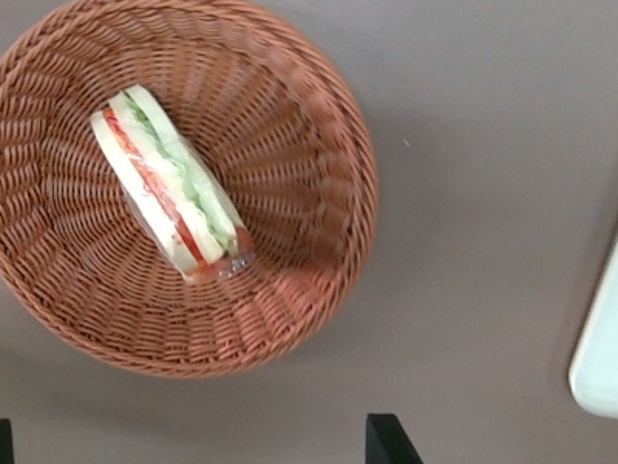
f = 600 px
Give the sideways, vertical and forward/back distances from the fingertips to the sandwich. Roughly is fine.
Left: 22 millimetres / up: 17 millimetres / forward: 219 millimetres.
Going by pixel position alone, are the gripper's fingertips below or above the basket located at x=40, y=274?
Below.
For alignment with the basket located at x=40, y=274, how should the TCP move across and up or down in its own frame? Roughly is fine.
Left: 137 millimetres / down: 54 millimetres.
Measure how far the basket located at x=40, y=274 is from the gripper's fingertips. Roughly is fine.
Approx. 342 millimetres.
